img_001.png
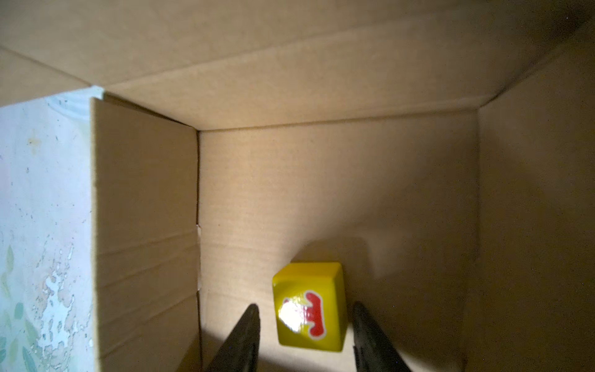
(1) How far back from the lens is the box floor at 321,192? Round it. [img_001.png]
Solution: ~4 inches
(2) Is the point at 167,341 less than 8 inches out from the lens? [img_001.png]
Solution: yep
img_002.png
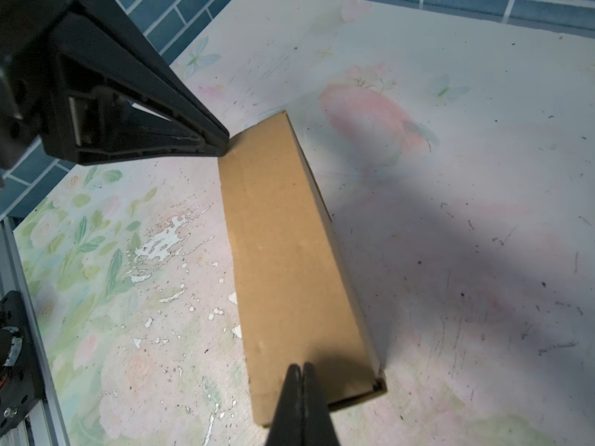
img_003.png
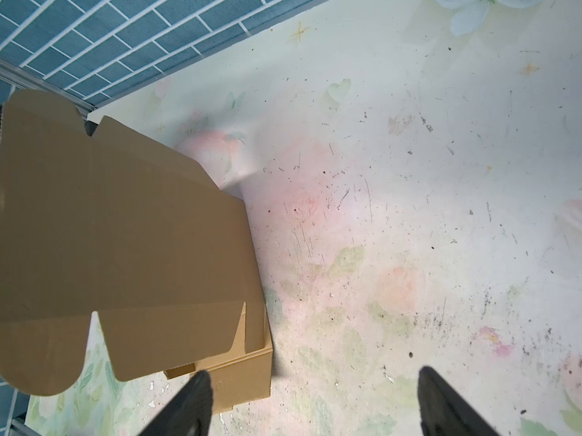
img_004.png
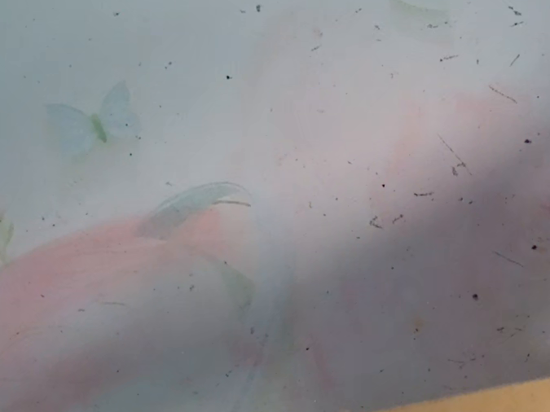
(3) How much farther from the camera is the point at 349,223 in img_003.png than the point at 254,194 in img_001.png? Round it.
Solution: 8 inches
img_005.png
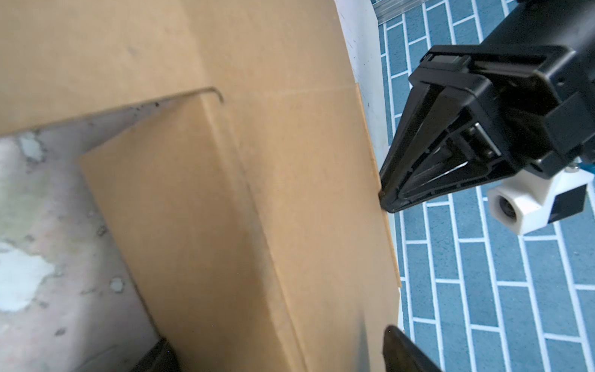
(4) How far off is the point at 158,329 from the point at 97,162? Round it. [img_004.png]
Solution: ~4 inches
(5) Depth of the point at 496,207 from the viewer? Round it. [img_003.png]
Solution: ~10 inches
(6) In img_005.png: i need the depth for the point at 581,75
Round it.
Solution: ~5 inches
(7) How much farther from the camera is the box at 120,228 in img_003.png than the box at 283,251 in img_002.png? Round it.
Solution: 4 inches
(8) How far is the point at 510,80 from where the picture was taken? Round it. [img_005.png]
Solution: ~5 inches
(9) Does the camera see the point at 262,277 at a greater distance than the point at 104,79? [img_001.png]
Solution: yep
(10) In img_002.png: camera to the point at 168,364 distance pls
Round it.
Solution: ~11 inches
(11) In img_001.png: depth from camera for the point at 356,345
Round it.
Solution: ~3 inches
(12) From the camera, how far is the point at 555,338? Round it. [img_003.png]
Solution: ~8 inches
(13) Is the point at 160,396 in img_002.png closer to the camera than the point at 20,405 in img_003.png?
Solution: yep
